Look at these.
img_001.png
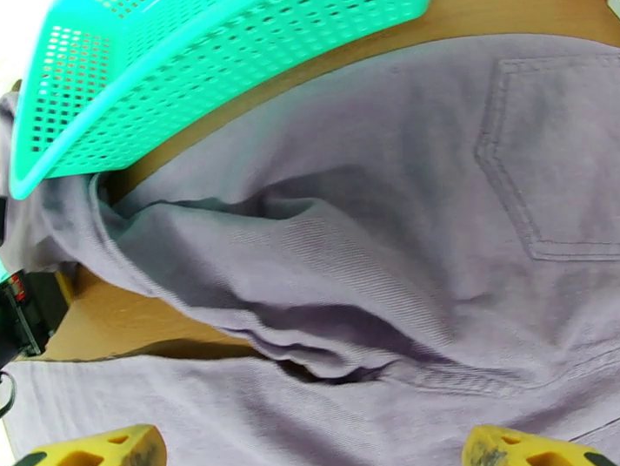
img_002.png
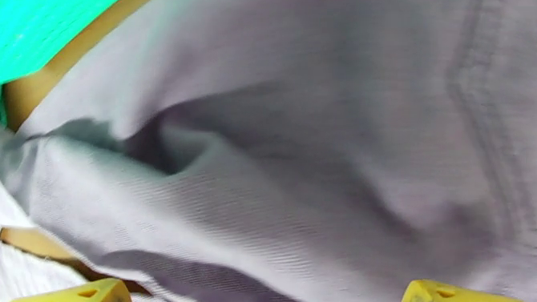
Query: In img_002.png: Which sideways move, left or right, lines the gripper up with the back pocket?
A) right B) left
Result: A
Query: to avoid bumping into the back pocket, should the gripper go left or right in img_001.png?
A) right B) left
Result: B
